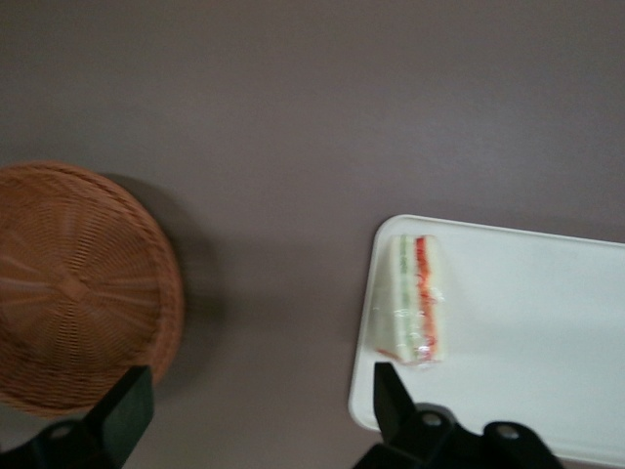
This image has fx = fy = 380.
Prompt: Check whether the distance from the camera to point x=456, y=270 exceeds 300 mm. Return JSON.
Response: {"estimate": true}

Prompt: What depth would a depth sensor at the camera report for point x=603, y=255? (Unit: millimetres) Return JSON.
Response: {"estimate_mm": 426}

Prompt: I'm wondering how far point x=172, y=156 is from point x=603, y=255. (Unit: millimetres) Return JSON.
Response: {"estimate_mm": 506}

